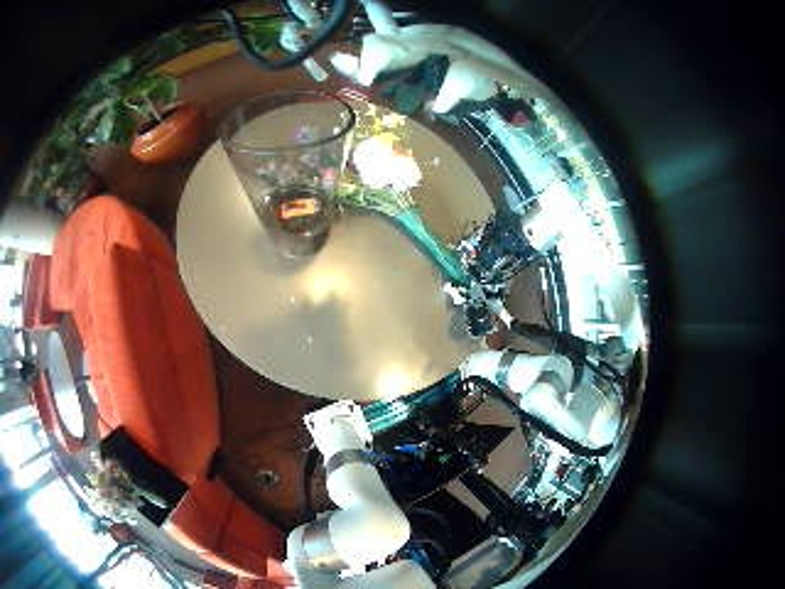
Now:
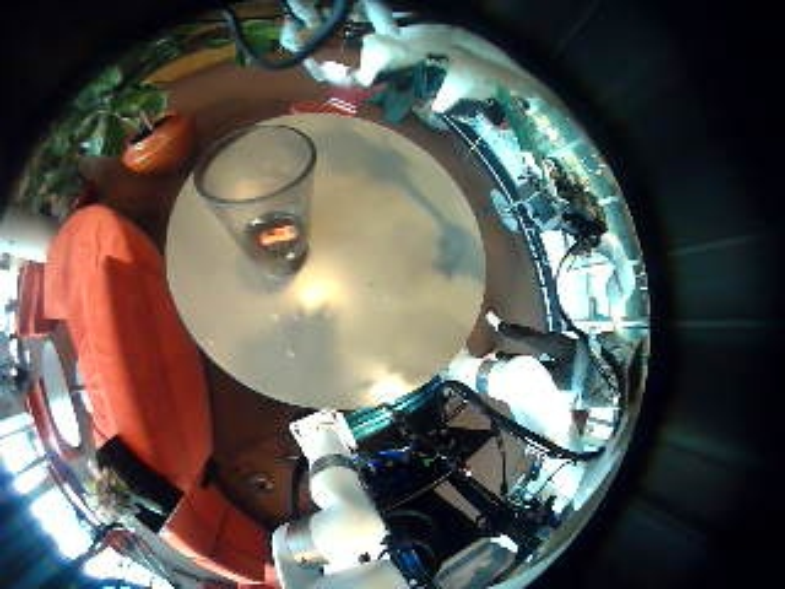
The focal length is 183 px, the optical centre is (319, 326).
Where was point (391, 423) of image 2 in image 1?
[408, 417]
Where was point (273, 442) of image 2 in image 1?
[284, 435]
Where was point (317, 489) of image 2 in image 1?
[337, 487]
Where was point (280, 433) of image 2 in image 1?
[293, 425]
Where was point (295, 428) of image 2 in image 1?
[310, 420]
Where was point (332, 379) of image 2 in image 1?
[350, 368]
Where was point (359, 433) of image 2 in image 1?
[375, 426]
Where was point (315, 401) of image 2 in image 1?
[331, 391]
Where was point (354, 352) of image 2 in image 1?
[373, 341]
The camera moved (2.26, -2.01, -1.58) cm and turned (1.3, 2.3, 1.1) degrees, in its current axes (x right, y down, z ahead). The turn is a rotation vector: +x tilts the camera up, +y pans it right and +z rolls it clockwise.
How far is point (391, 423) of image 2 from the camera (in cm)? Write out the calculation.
Match in image 1: (408, 417)
Lens distortion: too large to triangulate
Depth by eye ≈ 47.1 cm
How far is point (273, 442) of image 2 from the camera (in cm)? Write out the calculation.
Match in image 1: (284, 435)
Lens distortion: too large to triangulate
Depth by eye ≈ 107.6 cm
